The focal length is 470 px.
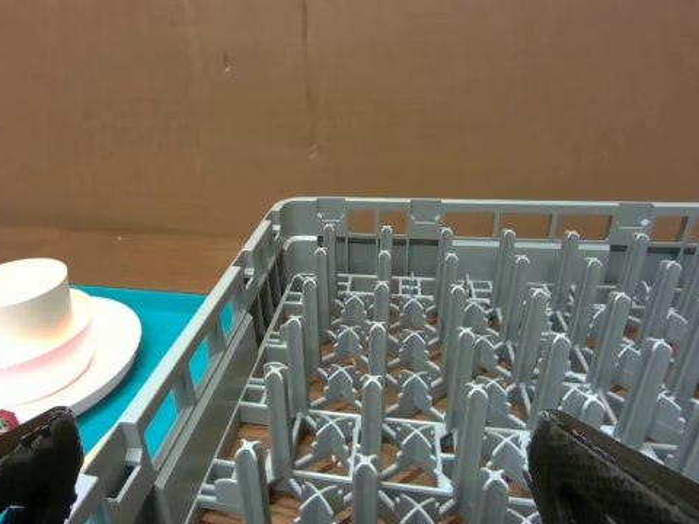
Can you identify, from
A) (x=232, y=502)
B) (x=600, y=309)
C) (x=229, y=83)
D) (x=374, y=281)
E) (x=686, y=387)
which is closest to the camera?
(x=232, y=502)

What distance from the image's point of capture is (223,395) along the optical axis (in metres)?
0.31

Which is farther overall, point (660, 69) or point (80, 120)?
point (80, 120)

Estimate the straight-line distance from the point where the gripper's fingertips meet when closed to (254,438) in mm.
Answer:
260

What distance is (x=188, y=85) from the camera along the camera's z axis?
0.58 metres

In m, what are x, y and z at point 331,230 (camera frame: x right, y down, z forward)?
(-0.019, -0.031, 0.476)

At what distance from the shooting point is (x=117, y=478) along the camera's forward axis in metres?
0.21

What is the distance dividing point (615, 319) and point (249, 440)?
0.27 meters

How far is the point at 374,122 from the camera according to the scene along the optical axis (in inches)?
22.50

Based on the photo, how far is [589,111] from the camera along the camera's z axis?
1.753 ft

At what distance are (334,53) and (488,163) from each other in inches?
8.72

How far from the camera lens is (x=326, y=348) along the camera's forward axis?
41.8 cm

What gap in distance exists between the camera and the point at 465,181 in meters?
0.59

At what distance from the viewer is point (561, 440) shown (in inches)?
3.47

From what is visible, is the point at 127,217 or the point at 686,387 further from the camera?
the point at 127,217

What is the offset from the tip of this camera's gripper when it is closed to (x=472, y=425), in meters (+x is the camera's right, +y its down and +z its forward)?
(0.071, 0.048, 0.151)

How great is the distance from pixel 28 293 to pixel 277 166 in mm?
352

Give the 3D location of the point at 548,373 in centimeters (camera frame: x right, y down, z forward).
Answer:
(12.1, 6.8, 30.3)

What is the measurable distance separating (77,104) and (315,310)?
1.647ft

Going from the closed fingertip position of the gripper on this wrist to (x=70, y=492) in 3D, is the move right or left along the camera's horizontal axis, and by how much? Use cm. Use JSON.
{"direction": "left", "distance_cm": 4.5}

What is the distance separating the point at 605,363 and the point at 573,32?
34.6 centimetres

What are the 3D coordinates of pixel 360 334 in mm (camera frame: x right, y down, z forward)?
(8, 63, 419)

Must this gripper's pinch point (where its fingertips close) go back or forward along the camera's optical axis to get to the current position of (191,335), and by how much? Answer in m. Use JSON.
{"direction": "forward", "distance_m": 0.175}

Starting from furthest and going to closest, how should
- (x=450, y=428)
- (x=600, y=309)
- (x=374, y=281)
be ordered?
(x=374, y=281) > (x=600, y=309) > (x=450, y=428)

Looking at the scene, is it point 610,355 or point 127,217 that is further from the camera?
point 127,217

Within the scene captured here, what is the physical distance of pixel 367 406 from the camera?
0.866ft

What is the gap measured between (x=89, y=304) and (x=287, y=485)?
0.24m
